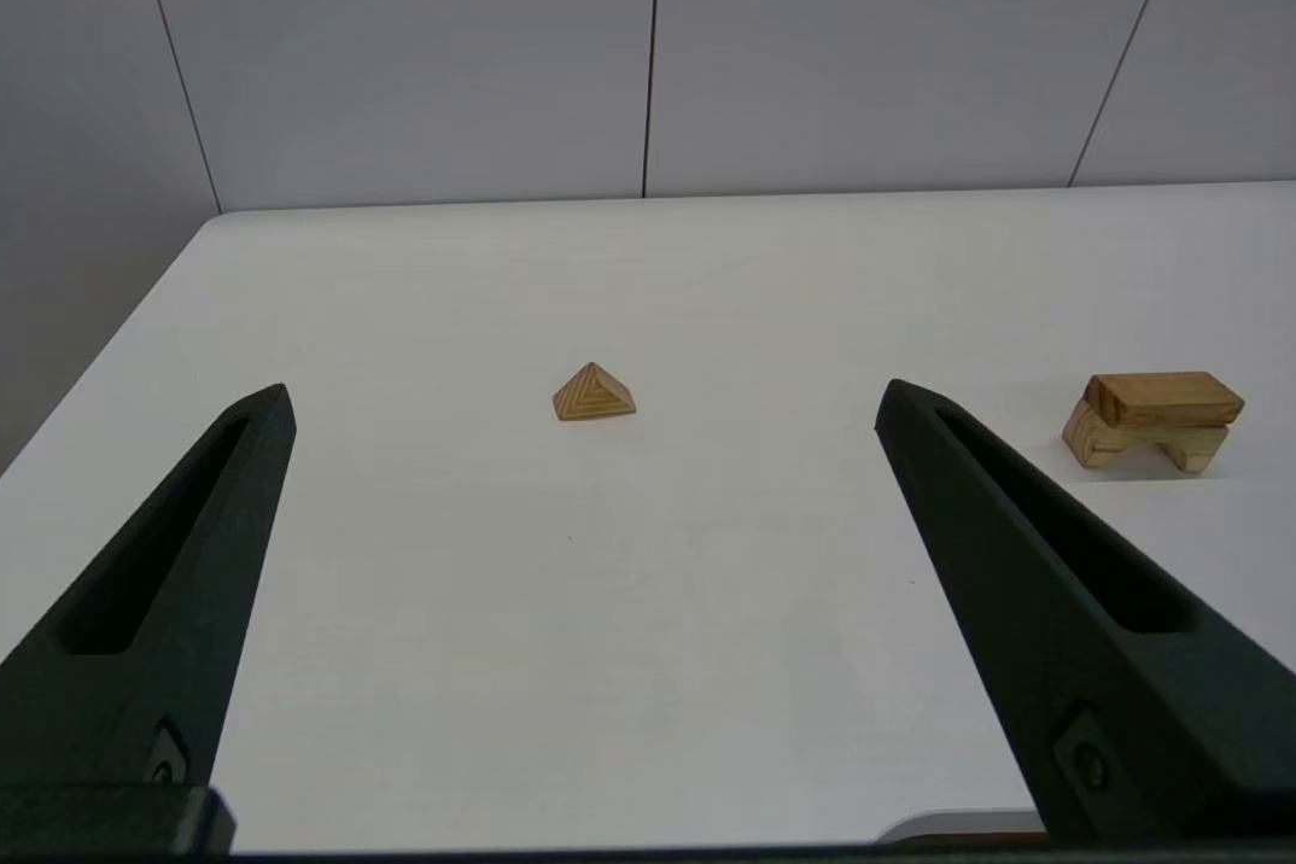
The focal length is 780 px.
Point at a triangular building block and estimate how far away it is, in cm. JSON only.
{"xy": [593, 391], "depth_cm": 46.4}
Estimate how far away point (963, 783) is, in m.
0.290
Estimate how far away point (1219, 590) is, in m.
0.356
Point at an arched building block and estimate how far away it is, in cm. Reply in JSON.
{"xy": [1145, 444], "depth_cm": 40.6}
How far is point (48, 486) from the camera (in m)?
0.430
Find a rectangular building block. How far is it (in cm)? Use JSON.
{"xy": [1162, 401], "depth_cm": 39.1}
